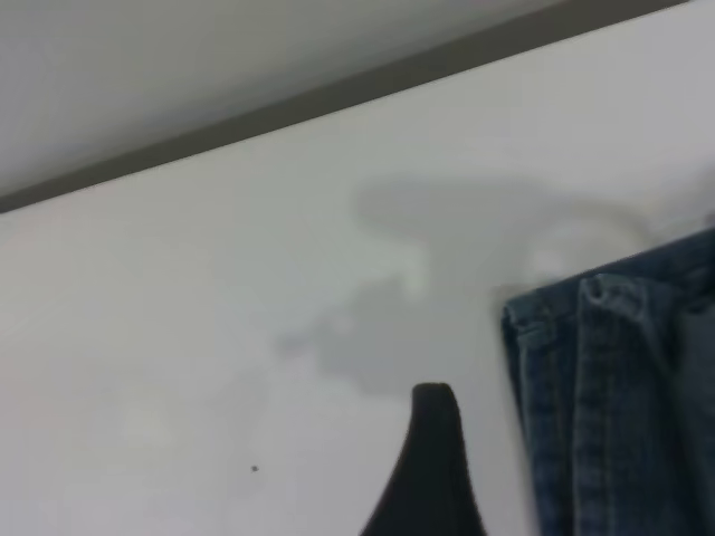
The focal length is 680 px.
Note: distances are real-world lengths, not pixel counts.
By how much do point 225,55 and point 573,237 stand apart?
242 millimetres

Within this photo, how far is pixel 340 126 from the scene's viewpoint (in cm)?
39.7

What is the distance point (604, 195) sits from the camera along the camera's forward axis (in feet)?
1.167

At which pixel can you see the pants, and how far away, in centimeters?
[615, 391], 30.9 centimeters

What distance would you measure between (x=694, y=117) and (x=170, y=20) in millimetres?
290

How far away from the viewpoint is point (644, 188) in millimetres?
353

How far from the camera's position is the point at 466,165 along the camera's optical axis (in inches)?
14.69

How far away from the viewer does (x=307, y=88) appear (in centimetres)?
48.1

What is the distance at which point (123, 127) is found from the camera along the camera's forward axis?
1.611ft

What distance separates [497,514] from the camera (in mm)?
338

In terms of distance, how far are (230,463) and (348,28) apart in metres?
0.271

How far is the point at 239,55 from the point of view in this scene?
1.431 ft

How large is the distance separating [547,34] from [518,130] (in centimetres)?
10.3

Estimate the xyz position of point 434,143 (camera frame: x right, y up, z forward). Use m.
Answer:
(0.038, 0.074, 0.380)

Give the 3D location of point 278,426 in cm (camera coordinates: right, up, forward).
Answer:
(-4.7, -8.2, 37.3)
